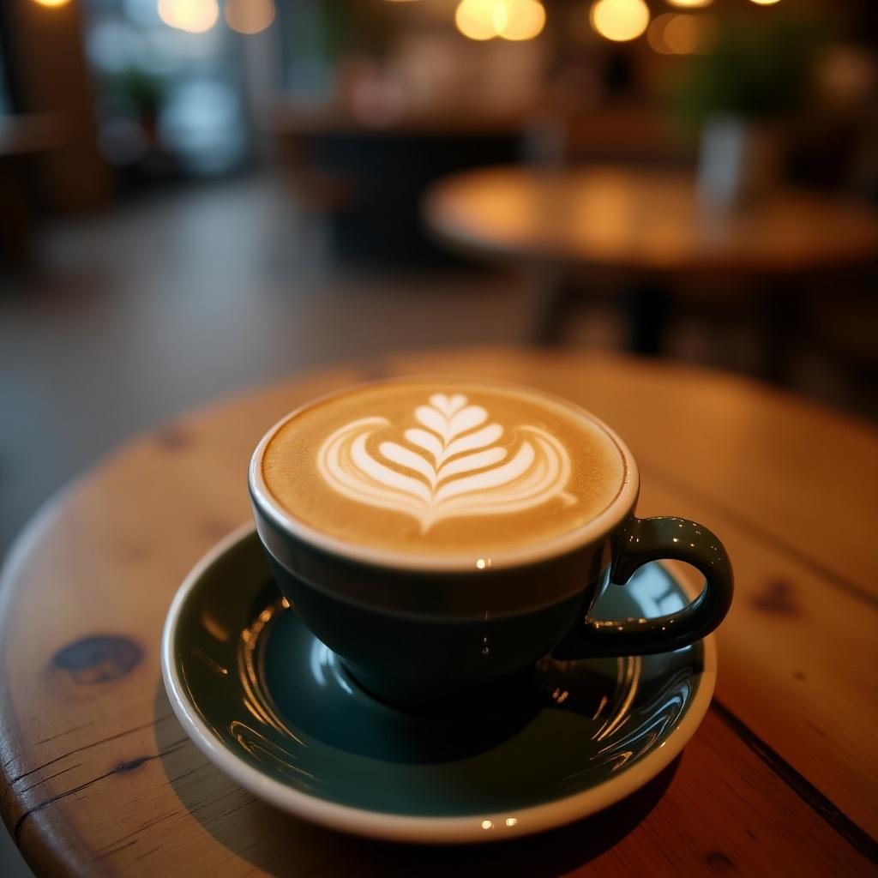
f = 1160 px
How long is the latte physically? [inches] Just the number. 4.1
How long is the green saucer physically? [inches] Just the number. 5.6
How long is the cup rim at (455, 558) physically? [inches] Just the number. 3.8
Which of the latte and the cup rim at (455, 558) is at the front, depth-wise? cup rim
is the green ceramic cup thinner than 2 in across
Return a boolean. false
